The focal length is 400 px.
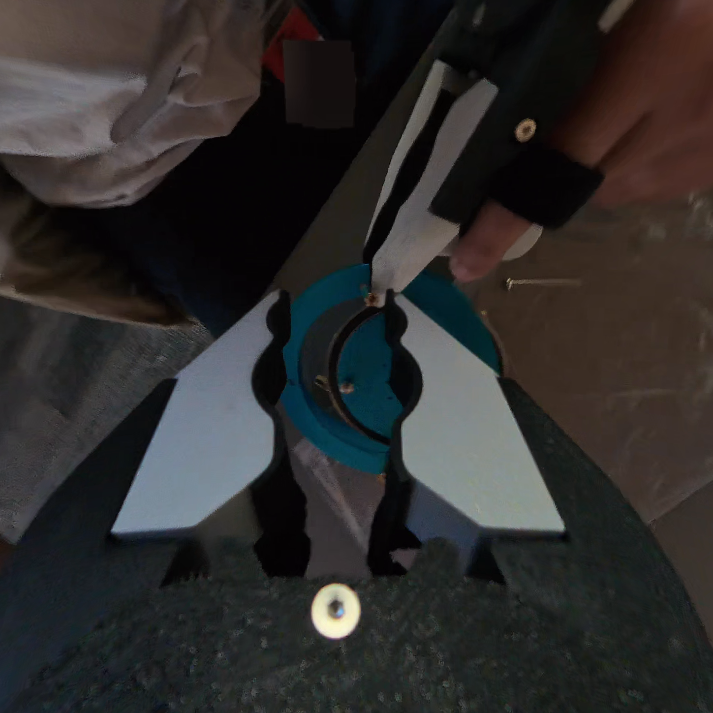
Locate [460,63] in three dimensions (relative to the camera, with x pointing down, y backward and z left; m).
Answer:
(-0.105, -0.136, -0.036)

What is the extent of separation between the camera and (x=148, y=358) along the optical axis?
115.1 centimetres

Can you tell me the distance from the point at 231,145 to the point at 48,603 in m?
0.404

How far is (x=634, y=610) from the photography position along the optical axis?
0.185 ft

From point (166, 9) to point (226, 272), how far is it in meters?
0.232

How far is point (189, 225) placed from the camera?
398 millimetres

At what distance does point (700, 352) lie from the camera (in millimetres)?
214

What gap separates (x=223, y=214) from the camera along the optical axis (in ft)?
1.283

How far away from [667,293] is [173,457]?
24.4cm

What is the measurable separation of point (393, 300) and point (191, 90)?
24.4 centimetres

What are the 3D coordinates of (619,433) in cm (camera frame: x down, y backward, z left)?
(4.1, -23.0, -14.6)

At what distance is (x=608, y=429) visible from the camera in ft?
0.757

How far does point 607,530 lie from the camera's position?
0.214ft

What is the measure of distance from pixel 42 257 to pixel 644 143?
531mm

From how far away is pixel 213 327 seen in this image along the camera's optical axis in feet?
1.482

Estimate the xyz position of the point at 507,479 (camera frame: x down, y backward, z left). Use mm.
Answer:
(21, -73, -26)

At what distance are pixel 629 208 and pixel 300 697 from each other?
0.802 feet

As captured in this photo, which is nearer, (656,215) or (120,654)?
(120,654)

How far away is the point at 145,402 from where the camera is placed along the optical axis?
8.6 cm
